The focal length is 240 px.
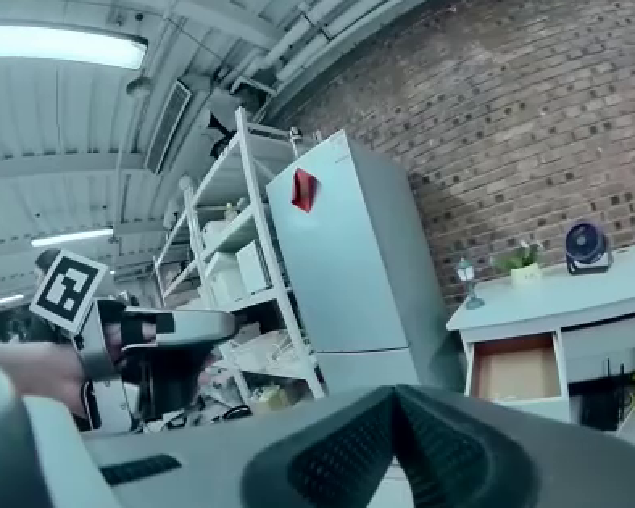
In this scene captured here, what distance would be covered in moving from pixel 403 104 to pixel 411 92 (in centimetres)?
8.3

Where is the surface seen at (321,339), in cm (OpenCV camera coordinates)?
(0.7, 38.4, 108.2)

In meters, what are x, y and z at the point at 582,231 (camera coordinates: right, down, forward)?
(0.904, -0.099, 0.528)

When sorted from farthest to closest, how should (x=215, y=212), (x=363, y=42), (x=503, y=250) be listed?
(x=215, y=212)
(x=363, y=42)
(x=503, y=250)

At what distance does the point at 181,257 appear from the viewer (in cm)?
298.9

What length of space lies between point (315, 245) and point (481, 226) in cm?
83.5

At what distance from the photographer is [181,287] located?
273.4cm

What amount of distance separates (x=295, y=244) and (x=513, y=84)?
133.9 centimetres

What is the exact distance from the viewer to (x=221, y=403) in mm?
2504

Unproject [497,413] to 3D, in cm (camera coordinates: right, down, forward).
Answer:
(5.8, 5.6, 5.8)

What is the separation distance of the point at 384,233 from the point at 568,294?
67.4 cm

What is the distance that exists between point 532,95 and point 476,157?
17.17 inches

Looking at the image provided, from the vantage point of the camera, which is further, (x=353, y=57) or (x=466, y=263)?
(x=353, y=57)

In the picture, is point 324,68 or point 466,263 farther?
point 324,68

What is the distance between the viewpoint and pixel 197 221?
195.1 cm

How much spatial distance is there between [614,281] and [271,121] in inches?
100.70

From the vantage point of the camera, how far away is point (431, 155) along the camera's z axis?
1193 millimetres

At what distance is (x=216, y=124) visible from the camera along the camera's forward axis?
183.3 cm

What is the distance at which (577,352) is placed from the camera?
65.9 cm

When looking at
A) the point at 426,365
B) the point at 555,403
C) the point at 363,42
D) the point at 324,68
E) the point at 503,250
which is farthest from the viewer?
the point at 324,68

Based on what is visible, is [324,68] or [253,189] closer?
[253,189]

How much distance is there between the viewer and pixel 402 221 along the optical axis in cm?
103.8

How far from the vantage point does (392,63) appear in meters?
1.283
